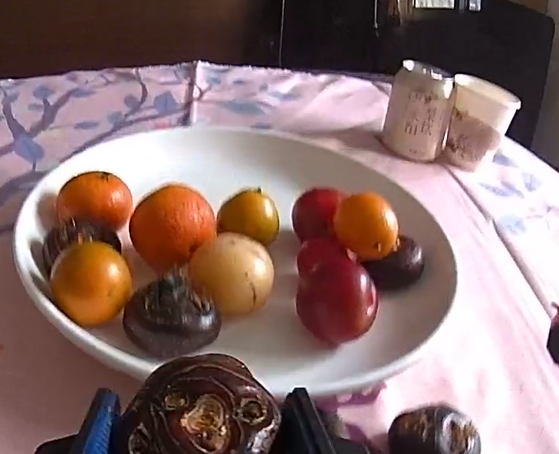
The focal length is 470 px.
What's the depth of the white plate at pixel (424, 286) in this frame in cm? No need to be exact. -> 27 cm.
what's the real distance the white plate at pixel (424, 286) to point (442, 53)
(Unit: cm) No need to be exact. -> 120 cm.
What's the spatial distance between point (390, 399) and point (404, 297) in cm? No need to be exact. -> 7 cm.
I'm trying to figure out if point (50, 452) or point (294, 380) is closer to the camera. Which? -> Point (50, 452).
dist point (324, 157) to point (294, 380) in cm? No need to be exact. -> 20 cm.
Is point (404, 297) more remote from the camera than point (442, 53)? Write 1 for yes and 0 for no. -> 0
